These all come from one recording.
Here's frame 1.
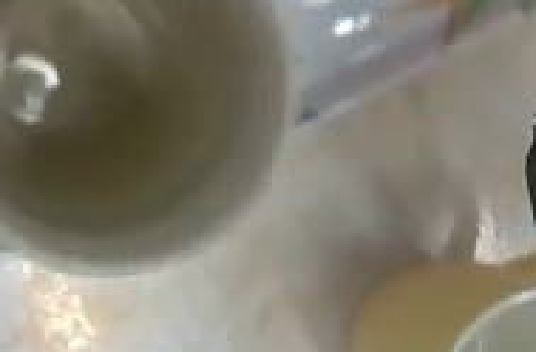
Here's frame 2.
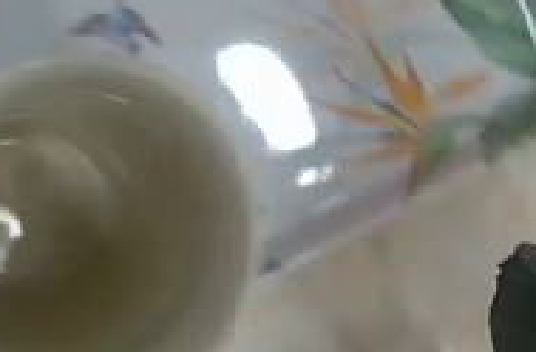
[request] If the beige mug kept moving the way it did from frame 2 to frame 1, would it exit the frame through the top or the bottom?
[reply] the top
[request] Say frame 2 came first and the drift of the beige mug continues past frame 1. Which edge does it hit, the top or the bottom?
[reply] the top
